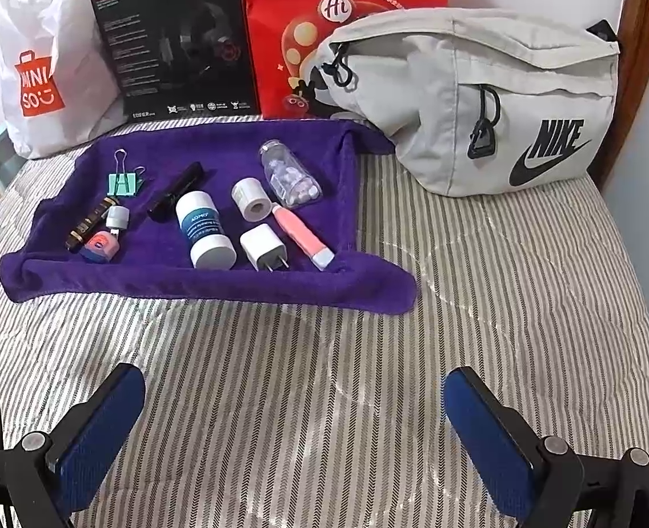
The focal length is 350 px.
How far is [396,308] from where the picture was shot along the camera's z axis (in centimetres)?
26.4

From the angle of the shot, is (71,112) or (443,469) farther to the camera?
(71,112)

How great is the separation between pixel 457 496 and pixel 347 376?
119 mm

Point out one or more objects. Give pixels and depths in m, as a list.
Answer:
- black box (173,37): 0.349 m
- white Miniso bag (51,60): 0.298 m
- pink-and-white tube (303,234): 0.296 m
- white-and-blue bottle (203,229): 0.273 m
- white charger plug (264,246): 0.272 m
- grey Nike bag (476,99): 0.257 m

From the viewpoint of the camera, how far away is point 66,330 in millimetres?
259

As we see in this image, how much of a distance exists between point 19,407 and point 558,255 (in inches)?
21.22

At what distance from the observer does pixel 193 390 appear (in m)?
0.232

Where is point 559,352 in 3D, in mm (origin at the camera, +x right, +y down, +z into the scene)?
(199, 73, 241)

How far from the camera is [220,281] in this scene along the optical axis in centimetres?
24.8

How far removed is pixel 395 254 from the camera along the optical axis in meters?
0.304

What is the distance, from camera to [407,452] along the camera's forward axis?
206 mm

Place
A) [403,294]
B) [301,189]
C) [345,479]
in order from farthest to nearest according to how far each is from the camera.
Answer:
[301,189], [403,294], [345,479]

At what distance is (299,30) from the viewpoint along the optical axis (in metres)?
0.328

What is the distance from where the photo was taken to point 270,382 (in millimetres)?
238

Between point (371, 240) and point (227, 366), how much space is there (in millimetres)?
165

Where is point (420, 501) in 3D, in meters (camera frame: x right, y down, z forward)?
(0.066, 0.153, 0.185)

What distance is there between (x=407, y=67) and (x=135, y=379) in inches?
12.46

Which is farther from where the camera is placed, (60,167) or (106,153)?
(60,167)
